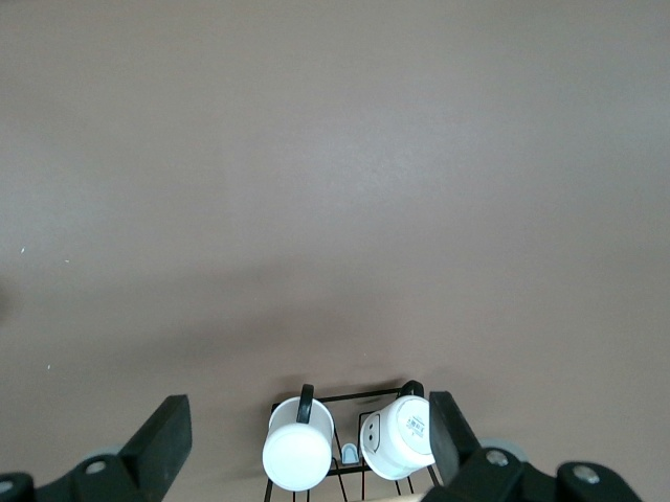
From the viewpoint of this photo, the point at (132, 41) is 57.0 cm away.
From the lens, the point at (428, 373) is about 65.1 cm away.
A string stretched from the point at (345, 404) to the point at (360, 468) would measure 9.7 cm.
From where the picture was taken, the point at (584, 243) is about 63.3 cm away.
